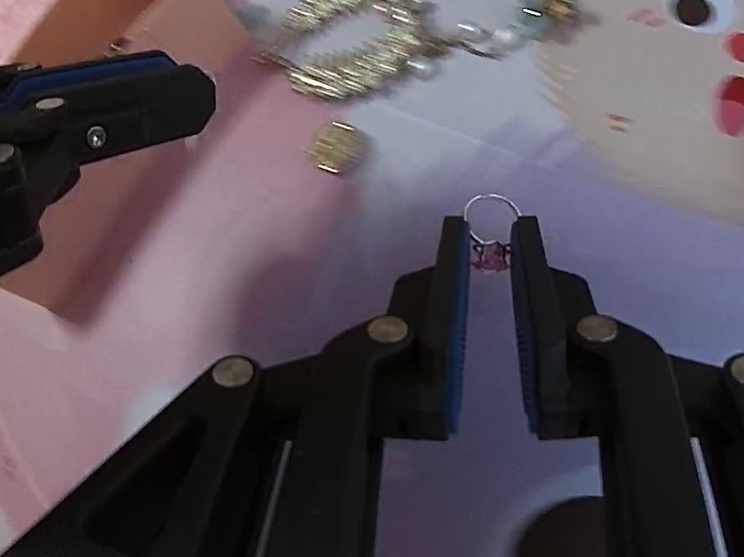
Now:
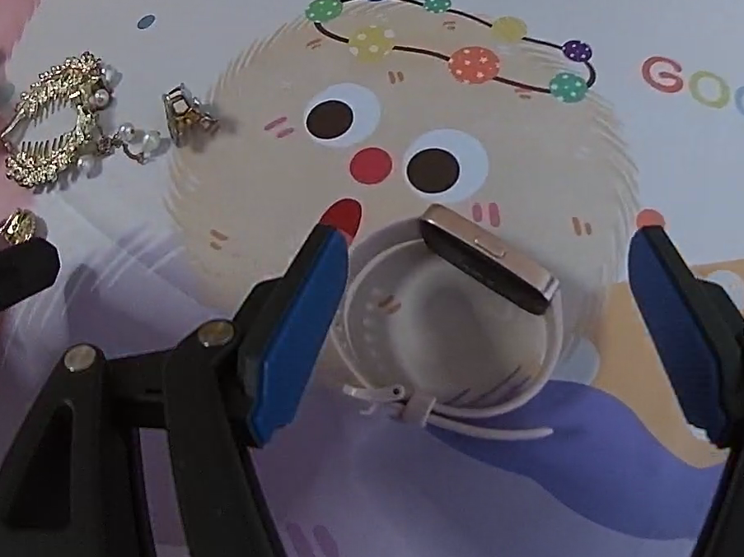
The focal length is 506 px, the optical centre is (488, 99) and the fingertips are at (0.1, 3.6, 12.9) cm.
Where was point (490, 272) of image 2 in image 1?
out of view
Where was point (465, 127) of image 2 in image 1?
out of view
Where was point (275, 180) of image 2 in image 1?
[661, 64]
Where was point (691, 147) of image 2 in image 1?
out of view
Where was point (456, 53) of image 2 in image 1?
out of view
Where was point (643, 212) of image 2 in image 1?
out of view
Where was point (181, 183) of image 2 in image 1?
[554, 74]
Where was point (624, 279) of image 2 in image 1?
out of view
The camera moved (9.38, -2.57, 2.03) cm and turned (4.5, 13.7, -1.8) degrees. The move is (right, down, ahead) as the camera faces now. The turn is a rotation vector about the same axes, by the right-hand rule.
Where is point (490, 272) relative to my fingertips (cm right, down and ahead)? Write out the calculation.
In image 1: out of view, so can't triangulate
Estimated depth ≈ 13.3 cm
Right of the camera ≈ 0.1 cm
Down from the camera ≈ 4.8 cm
From the fingertips = (right, down, depth) − fingertips = (0.1, 4.8, 13.3) − (0.1, 3.6, 12.9) = (0.0, 1.2, 0.4) cm
Between the fingers? maybe
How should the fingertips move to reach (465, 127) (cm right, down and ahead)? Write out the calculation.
In image 1: out of view, so can't triangulate
Estimated depth ≈ 18.3 cm
Right of the camera = (x − centre x) × depth ÷ focal length = (465 − 488) × 18.3 ÷ 506 = -0.8 cm
Down from the camera = (y − centre y) × depth ÷ focal length = (127 − 99) × 18.3 ÷ 506 = 1.0 cm
From the fingertips = (right, down, depth) − fingertips = (-0.8, 1.0, 18.3) − (0.1, 3.6, 12.9) = (-0.9, -2.6, 5.4) cm
Between the fingers? no
